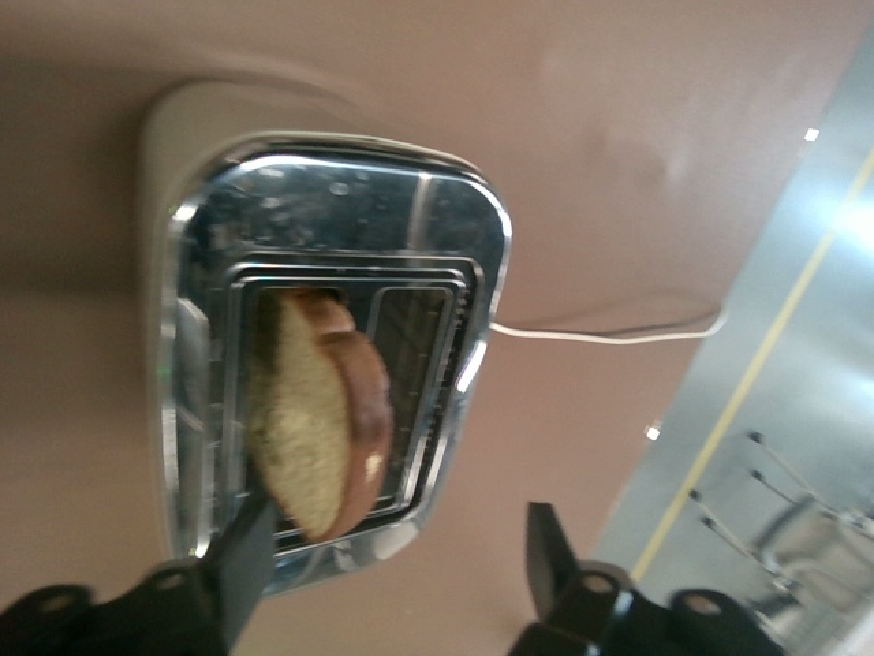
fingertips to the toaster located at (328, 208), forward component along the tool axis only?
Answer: 47 millimeters.
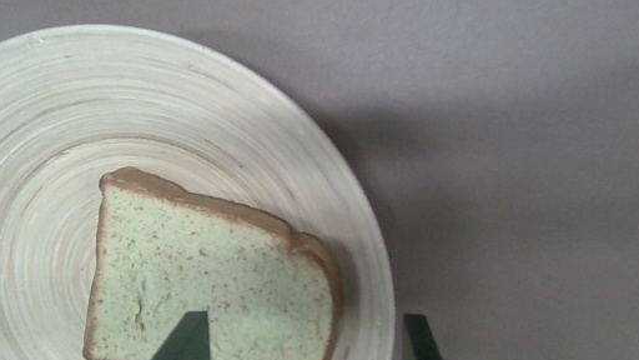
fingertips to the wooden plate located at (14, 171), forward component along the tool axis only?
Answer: 109 millimeters.
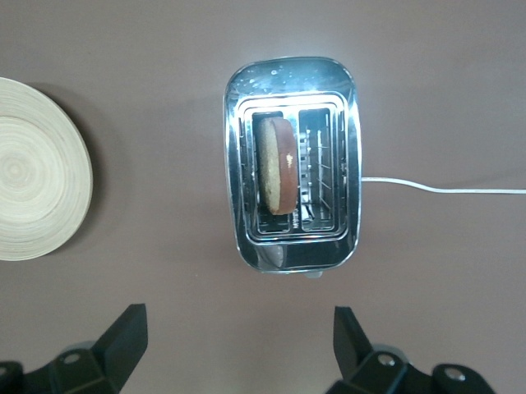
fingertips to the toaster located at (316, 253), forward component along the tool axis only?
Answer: 210 millimeters.
